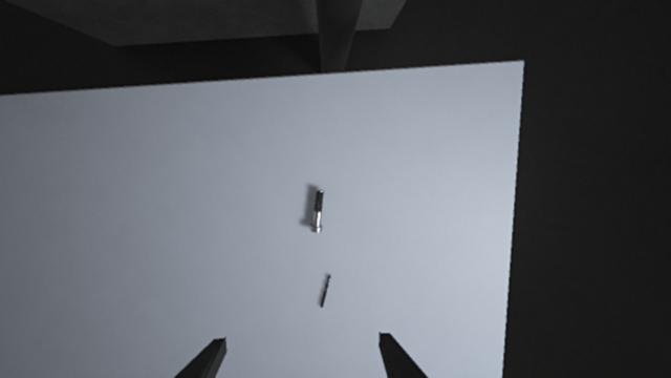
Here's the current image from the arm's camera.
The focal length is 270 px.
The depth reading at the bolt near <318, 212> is 38.6 centimeters.
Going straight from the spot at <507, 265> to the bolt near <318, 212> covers 31.6 centimeters.
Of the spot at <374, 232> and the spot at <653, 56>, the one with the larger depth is the spot at <653, 56>.
